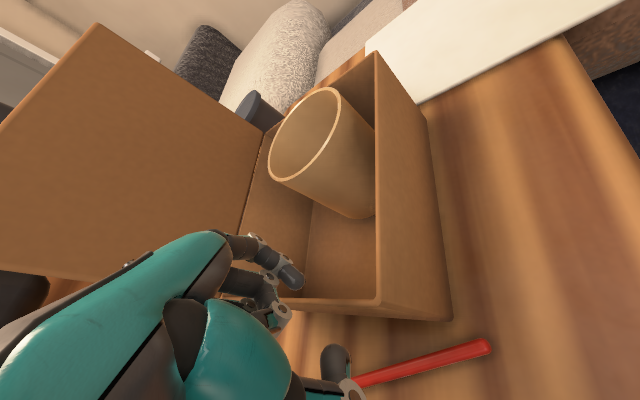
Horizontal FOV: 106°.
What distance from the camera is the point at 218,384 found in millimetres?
46

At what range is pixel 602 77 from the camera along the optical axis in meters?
0.27

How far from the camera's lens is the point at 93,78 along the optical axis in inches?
6.76

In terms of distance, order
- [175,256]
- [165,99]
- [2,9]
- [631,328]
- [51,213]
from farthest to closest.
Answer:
1. [2,9]
2. [165,99]
3. [51,213]
4. [631,328]
5. [175,256]

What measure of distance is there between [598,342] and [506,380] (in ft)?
0.15

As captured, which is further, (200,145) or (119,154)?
(200,145)

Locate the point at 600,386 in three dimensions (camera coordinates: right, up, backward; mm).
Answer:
(127, -84, -109)

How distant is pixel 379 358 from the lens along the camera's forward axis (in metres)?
0.18

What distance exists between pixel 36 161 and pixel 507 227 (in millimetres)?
291

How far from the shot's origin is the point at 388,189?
13.4cm

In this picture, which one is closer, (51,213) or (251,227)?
(51,213)

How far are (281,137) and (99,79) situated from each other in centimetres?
13.7

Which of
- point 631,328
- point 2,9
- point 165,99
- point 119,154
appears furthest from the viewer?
point 2,9

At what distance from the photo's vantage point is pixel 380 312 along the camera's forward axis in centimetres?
13.5

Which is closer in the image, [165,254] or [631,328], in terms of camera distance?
[165,254]

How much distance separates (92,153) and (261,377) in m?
0.19

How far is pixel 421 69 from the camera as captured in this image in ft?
0.85

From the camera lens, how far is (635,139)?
0.26 metres

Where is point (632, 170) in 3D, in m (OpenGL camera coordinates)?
(0.167, 0.016, -0.129)

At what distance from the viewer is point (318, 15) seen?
25.26 inches

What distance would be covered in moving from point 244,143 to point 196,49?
0.83m

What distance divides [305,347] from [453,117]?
254mm

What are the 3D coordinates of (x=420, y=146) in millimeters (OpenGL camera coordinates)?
(82, 44, -198)
